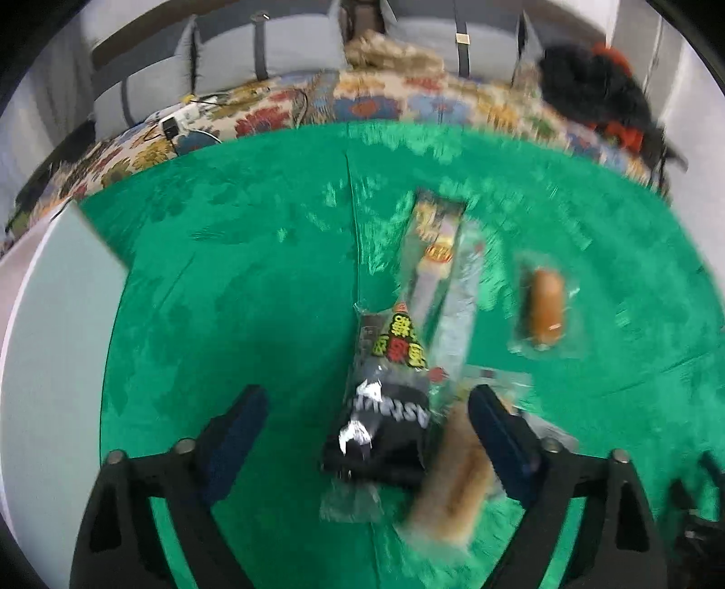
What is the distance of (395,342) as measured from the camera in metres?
0.13

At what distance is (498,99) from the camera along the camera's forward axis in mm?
603

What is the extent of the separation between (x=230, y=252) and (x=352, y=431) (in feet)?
0.56

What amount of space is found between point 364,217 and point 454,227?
0.234 ft

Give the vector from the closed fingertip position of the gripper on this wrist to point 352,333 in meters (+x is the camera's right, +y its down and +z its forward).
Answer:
(-0.007, -0.022, 0.039)

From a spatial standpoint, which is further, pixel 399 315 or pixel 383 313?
pixel 383 313

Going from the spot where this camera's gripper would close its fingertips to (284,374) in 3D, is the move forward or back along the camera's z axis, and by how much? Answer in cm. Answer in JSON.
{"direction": "forward", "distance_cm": 2.8}

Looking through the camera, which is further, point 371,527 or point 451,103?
point 451,103

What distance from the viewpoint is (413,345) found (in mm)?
129

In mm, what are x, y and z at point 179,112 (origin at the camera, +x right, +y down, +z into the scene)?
(-524, -562, 498)

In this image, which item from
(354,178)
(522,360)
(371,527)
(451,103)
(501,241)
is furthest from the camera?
(451,103)

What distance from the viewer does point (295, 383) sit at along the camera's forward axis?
0.16 metres

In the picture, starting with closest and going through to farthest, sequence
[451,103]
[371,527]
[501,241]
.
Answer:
1. [371,527]
2. [501,241]
3. [451,103]

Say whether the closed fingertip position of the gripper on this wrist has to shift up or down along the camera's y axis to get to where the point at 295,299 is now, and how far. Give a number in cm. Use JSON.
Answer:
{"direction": "up", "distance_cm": 4.3}

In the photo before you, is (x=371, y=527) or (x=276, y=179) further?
(x=276, y=179)

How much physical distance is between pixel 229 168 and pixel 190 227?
9.3 centimetres

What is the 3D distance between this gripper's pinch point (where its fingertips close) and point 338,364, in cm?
3.4

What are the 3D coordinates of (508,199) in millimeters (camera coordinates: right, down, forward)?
(141, -111, 233)

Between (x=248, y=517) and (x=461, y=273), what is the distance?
0.20m

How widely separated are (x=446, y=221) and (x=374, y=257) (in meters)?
0.06

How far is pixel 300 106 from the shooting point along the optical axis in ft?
1.67

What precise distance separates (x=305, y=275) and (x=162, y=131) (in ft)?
2.41

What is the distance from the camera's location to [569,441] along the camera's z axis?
130 mm

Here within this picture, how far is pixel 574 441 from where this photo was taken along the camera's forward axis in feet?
0.43

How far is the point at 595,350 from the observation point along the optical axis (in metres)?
0.16

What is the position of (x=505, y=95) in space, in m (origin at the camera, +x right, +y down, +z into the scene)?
(0.478, -0.738, 0.645)

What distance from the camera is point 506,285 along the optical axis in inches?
7.34
